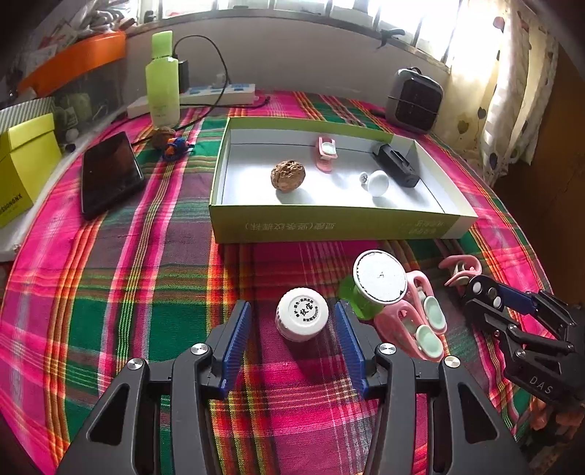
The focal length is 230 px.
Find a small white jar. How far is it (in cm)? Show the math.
Location: (302, 319)
Endpoints: (278, 303), (324, 326)
Span in the image = √((324 − 278)² + (326 − 303)²) = 51 px
Physical span ≈ 2.6 cm
Depth = focal length × physical span / span in the image = 230 × 2.6 / 51 = 11.7 cm
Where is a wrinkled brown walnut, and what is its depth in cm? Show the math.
Location: (288, 175)
Endpoints: (276, 164), (299, 187)
Span in the image = √((299 − 276)² + (187 − 164)²) = 33 px
Physical span ≈ 2.7 cm
Depth = focal length × physical span / span in the image = 230 × 2.7 / 33 = 18.8 cm
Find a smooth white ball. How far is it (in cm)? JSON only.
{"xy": [377, 183], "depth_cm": 19.3}
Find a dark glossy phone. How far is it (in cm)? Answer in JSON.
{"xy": [108, 172], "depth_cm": 17.4}
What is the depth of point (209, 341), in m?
0.082
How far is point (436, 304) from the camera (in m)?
0.119
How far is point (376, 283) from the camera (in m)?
0.113
